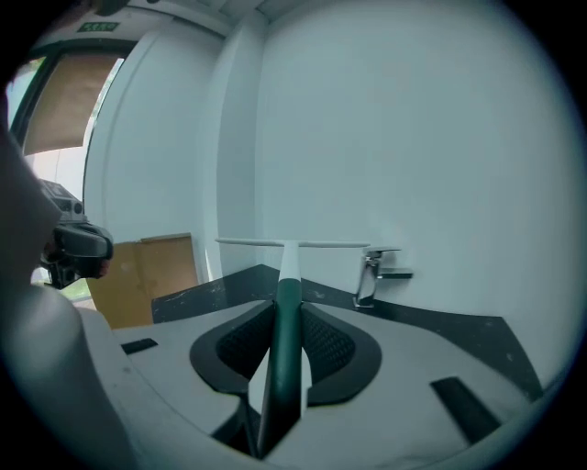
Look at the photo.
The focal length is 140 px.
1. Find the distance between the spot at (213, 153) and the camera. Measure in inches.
19.0 in, roughly.
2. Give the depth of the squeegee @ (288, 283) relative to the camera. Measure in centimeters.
11.6 cm or so.
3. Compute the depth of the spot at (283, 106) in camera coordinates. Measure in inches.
Its depth is about 17.9 in.
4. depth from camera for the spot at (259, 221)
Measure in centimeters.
Looks like 63.2 cm.
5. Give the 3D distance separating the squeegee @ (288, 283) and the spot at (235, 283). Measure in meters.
Best guess: 0.450 m.
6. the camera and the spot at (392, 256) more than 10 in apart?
Yes.
